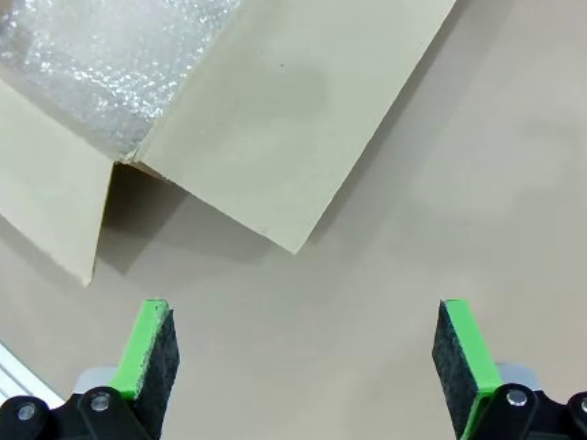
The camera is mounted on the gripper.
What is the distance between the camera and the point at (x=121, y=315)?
38.6 cm
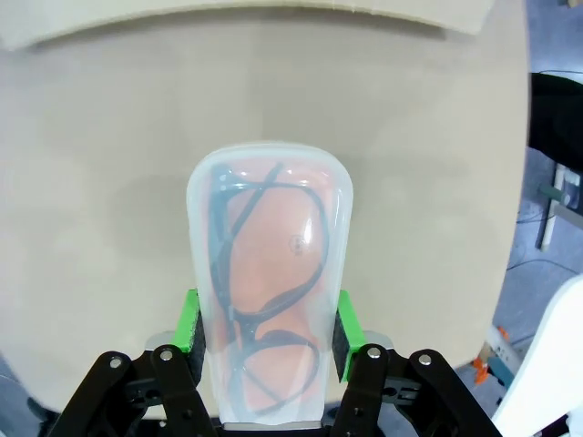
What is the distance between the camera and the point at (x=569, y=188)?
131.5 cm
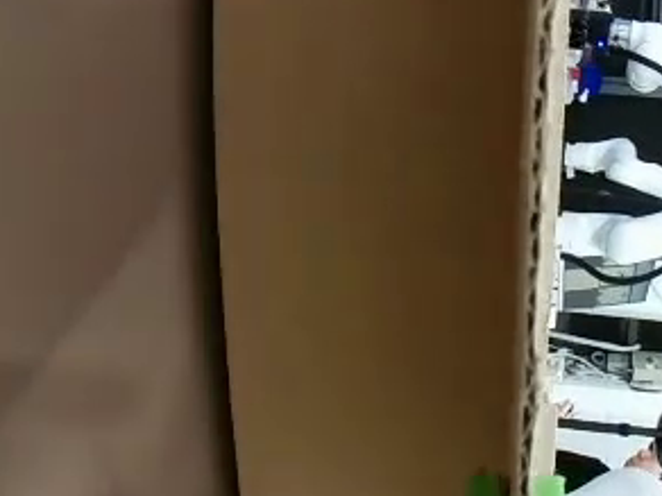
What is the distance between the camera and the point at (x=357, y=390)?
21.7 cm
